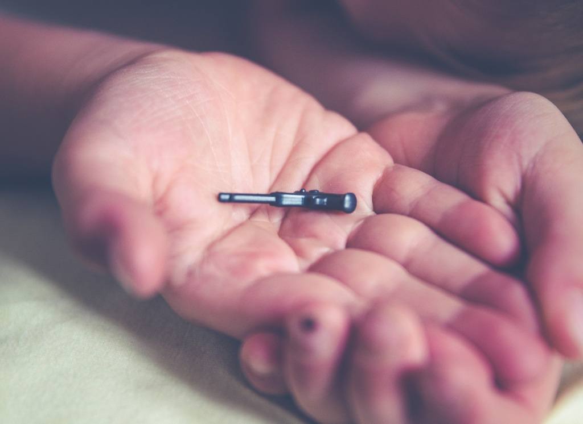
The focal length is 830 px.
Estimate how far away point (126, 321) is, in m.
0.209
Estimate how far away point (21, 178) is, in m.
0.278
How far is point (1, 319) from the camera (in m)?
0.212
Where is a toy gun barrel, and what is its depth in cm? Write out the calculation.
Pixel: (296, 200)
Edges: (218, 196), (355, 202)
Span in the image = sqrt((355 - 218)^2 + (202 - 196)^2) = 137 px
Real span: about 3.5 cm
Distance from the camera = focal length * real span / span in the image = 830 * 3.5 / 137 = 21.2 cm
